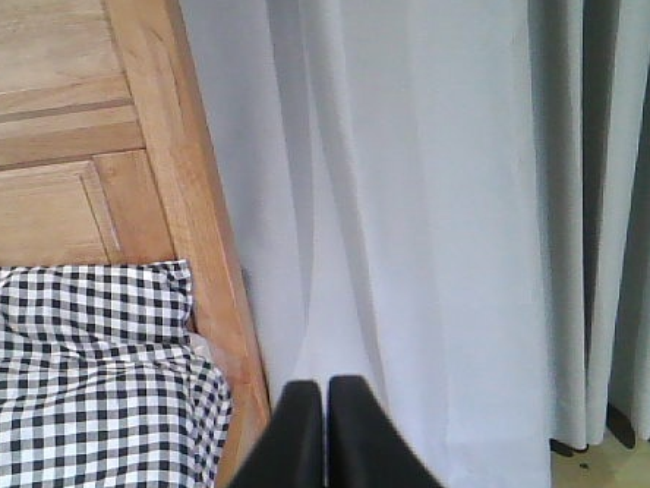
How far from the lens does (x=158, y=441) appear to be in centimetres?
71.8

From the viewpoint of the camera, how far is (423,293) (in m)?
0.994

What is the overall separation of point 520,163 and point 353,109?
22.9 cm

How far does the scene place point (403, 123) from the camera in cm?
91.3

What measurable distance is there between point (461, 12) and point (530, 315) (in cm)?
41.4

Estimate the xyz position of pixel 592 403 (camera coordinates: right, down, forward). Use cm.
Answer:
(45.2, 27.1, 124.4)

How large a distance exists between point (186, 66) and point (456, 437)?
2.136 feet

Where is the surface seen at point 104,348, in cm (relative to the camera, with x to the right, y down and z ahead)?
(-25.8, 12.2, 85.3)

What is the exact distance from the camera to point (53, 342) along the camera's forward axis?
852 millimetres

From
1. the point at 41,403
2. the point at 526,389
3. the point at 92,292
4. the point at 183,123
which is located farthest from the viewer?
the point at 526,389

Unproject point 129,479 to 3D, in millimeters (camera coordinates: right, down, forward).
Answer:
(-184, 222, 685)

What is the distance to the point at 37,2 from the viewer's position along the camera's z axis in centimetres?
76.5

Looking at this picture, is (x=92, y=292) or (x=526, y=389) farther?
(x=526, y=389)

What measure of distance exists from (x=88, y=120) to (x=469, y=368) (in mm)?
609

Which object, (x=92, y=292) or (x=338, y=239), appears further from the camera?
(x=338, y=239)

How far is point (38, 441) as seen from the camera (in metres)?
0.718

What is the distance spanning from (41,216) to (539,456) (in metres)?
0.777

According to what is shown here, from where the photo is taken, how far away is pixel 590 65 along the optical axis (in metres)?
1.000

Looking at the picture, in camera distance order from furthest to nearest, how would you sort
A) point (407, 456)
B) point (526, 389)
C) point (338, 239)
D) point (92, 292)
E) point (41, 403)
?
point (526, 389)
point (338, 239)
point (92, 292)
point (41, 403)
point (407, 456)

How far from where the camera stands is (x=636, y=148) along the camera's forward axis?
102.9cm

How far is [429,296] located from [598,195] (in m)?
0.298

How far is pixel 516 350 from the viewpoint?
1.023 metres

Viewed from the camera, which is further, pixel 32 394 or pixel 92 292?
pixel 92 292
